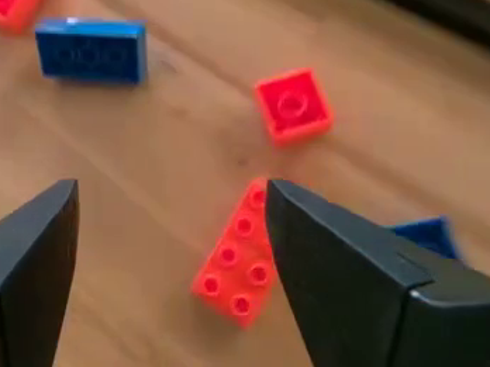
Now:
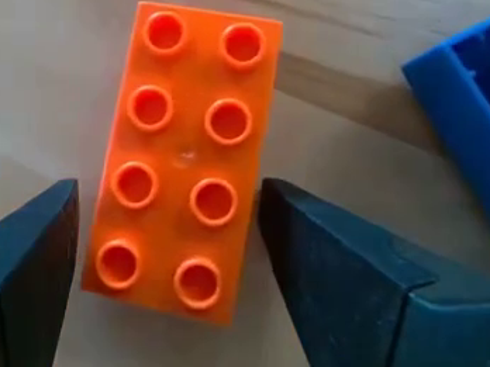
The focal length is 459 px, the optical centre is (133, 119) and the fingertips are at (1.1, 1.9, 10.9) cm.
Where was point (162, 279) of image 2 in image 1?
[227, 298]
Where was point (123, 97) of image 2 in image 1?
[233, 218]
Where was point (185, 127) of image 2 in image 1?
[255, 239]
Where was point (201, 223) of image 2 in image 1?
[250, 282]
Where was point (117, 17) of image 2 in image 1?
[236, 176]
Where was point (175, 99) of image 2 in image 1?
[254, 226]
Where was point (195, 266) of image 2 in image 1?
[242, 298]
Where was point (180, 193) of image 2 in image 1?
[245, 266]
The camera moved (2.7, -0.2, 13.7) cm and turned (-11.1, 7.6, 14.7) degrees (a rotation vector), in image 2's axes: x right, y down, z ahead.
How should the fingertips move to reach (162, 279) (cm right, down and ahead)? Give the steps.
In image 1: (227, 298)
Lens distortion: small
With the camera's turn undone = (227, 298) rotated by (11.1, -7.6, -14.7) degrees = (191, 180)
Disparity in y = 180 - 279 = -99 px
Pixels from centre = 180 - 119 = 61 px
Depth = (focal length * move down - pixels from centre * move ahead) / disparity = (459 * (-0.2) - 61 * 13.7) / (-99) = (-91.8 - 835.7) / (-99) = -927.5 / (-99) = 9.4 cm
Right of the camera = (x - centre x) * depth / focal length = (162 - 133) * 9.4 / 459 = 0.6 cm
Down from the camera = (y - centre y) * depth / focal length = (279 - 119) * 9.4 / 459 = 3.3 cm
Offset = (right, down, depth) - fingertips = (0.6, 3.3, 9.4) - (1.1, 1.9, 10.9) = (-0.5, 1.4, -1.5) cm
Between the fingers? yes
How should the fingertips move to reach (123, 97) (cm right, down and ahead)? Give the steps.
In image 1: (233, 218)
Lens distortion: small
With the camera's turn undone = (233, 218) rotated by (11.1, -7.6, -14.7) degrees = (180, 108)
Disparity in x = 180 - 123 = 57 px
Pixels from centre = 180 - 133 = 47 px
Depth = (focal length * move right - pixels from centre * move ahead) / disparity = (459 * 2.7 - 47 * 13.7) / 57 = (1239.3 - 643.9) / 57 = 595.4 / 57 = 10.4 cm
Right of the camera = (x - centre x) * depth / focal length = (123 - 133) * 10.4 / 459 = -0.2 cm
Down from the camera = (y - centre y) * depth / focal length = (97 - 119) * 10.4 / 459 = -0.5 cm
Offset = (right, down, depth) - fingertips = (-0.2, -0.5, 10.4) - (1.1, 1.9, 10.9) = (-1.3, -2.4, -0.5) cm
Between the fingers? no
